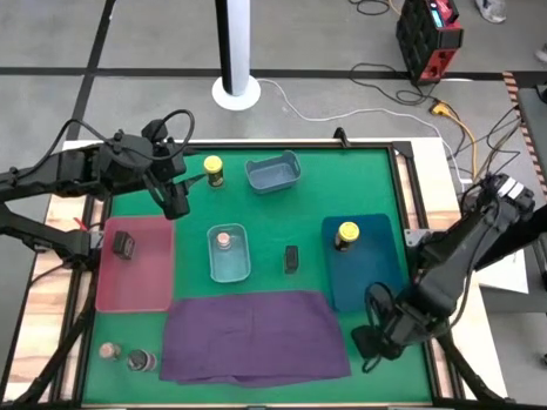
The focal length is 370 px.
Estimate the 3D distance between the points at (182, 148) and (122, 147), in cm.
17.2
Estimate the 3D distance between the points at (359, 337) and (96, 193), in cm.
57.0
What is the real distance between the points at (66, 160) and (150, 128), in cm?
16.3
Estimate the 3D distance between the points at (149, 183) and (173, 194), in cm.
6.2
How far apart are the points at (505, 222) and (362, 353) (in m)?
0.349
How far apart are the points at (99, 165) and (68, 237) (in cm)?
37.0
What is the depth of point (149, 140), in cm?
71.5
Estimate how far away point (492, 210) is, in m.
0.630
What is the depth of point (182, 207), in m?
0.693
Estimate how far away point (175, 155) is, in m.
0.647
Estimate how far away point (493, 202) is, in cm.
63.3
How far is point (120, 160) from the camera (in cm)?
56.8
